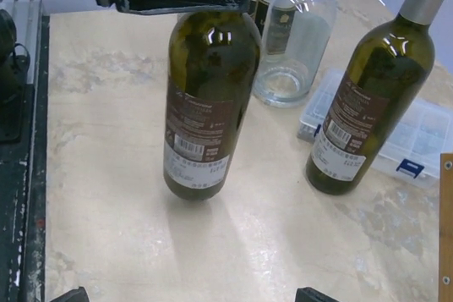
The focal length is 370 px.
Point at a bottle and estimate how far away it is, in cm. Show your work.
Location: (389, 69)
Edge pixels: (345, 72), (405, 109)
Apparent size = sqrt((405 - 345)^2 + (109 - 72)^2) = 70 px
Real size: about 7.0 cm
Distance = focal length * real size / apparent size = 370 * 7.0 / 70 = 37.0 cm
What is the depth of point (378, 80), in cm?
34.8
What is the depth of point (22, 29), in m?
0.67
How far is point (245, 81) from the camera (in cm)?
28.9
